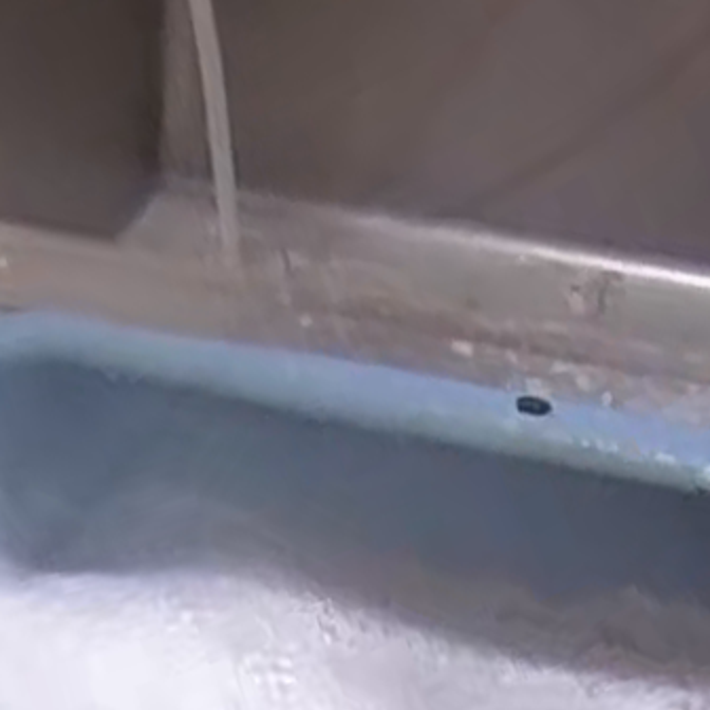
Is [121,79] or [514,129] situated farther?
[514,129]

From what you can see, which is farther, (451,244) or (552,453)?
(451,244)

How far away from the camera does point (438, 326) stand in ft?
1.691

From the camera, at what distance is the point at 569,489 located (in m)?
0.441

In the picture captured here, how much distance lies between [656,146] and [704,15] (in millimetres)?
116

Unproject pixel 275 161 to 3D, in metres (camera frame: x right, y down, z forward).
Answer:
(-0.056, -0.136, 1.100)

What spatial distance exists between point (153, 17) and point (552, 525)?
648 mm

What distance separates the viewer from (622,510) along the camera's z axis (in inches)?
17.38

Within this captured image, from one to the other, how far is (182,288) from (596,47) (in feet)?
2.371

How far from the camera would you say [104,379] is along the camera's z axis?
0.460 m

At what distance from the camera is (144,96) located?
1.077m

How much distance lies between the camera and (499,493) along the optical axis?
1.471 feet

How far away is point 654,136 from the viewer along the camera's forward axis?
128.3 cm

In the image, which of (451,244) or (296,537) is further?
(451,244)

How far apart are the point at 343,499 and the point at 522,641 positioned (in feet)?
0.224

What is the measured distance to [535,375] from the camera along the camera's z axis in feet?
1.595

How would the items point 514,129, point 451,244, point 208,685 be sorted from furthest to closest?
1. point 514,129
2. point 451,244
3. point 208,685

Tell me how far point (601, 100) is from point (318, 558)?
834mm

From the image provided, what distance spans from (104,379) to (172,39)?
62.6cm

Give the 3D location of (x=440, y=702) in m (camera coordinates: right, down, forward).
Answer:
(0.024, 0.098, 0.445)

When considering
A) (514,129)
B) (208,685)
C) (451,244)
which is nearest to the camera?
(208,685)

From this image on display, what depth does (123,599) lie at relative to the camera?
45.2 cm

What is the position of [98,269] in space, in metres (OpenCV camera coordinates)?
(-0.088, -0.029, 0.540)
